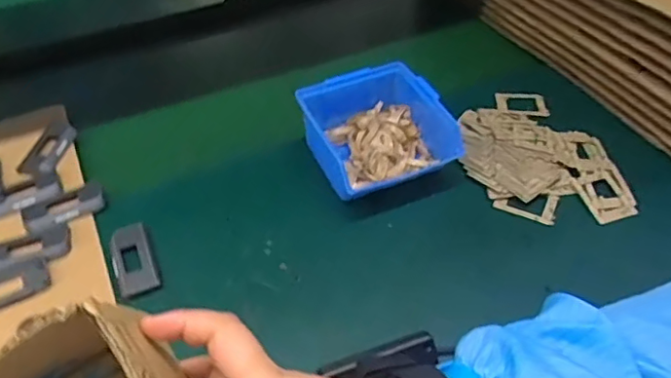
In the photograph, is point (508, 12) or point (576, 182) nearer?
point (576, 182)

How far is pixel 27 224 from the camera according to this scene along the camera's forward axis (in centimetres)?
55.4

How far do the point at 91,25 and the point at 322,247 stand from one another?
717 millimetres

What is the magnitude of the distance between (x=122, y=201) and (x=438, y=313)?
0.322 m

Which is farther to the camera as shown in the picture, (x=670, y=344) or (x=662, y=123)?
(x=662, y=123)

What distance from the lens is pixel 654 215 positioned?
21.50 inches

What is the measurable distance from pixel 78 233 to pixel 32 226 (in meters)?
0.044

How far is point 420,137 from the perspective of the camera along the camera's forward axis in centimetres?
61.0

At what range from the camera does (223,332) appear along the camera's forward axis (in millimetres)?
303

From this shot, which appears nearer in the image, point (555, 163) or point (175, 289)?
point (175, 289)

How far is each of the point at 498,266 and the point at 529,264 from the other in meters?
0.027

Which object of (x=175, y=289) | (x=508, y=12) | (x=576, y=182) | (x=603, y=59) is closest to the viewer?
(x=175, y=289)

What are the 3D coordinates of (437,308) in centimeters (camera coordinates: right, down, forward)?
(8.8, 10.2, 51.0)

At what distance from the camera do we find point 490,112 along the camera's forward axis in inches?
25.06

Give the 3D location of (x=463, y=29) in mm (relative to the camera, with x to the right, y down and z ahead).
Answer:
(174, -217, 803)

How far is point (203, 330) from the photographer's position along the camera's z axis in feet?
0.993

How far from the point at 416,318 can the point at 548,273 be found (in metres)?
0.123

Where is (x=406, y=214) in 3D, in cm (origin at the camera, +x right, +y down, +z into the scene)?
(6.7, 2.4, 56.0)

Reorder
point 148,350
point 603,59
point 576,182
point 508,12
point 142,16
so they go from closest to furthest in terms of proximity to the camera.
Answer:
point 148,350, point 576,182, point 603,59, point 508,12, point 142,16

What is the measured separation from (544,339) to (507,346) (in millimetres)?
36

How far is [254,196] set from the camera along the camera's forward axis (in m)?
0.576

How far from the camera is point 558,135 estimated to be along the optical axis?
606 millimetres

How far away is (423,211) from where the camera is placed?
0.561m
